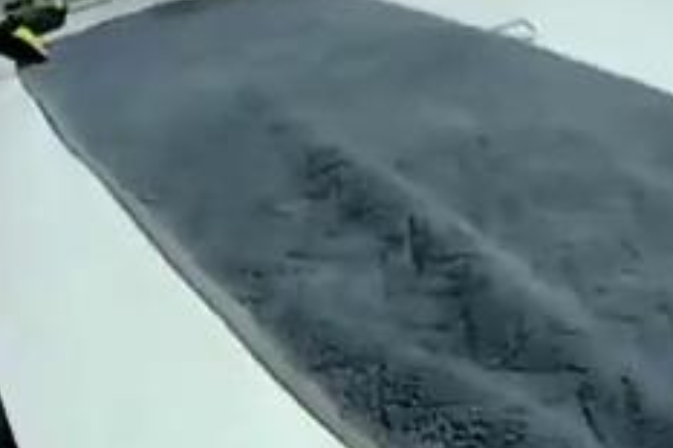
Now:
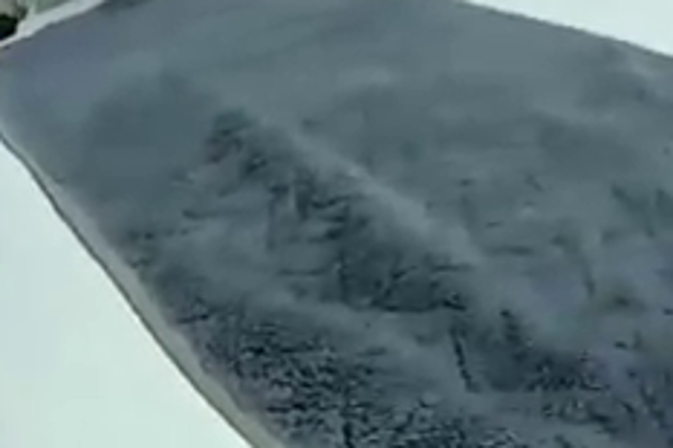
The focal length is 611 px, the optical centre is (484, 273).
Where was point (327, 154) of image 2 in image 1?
[436, 206]
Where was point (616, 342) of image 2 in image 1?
out of view
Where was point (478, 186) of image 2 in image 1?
[582, 249]
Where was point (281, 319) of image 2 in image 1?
[423, 373]
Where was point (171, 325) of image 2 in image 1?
[299, 370]
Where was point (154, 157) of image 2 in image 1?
[248, 186]
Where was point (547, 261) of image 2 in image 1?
[654, 329]
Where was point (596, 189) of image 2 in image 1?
out of view
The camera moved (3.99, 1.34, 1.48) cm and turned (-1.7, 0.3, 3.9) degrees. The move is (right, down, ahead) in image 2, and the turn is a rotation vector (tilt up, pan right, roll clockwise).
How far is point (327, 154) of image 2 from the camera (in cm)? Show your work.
Same point in image 1: (436, 206)
Lens distortion: small
Without the rotation = (436, 206) rotated by (1.7, -0.3, -3.9) degrees = (428, 191)
Shift in x = 428 - 327 = 101 px
Pixels from centre = 428 - 484 = -56 px
Depth = (focal length * move right - pixels from centre * move ahead) / shift = (611 * 3.99 - (-56) * 1.48) / 101 = (2437.89 - (-82.88)) / 101 = 2520.77 / 101 = 25.0 cm
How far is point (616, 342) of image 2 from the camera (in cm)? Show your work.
Same point in image 1: out of view, so can't triangulate
Depth by eye: about 16.8 cm
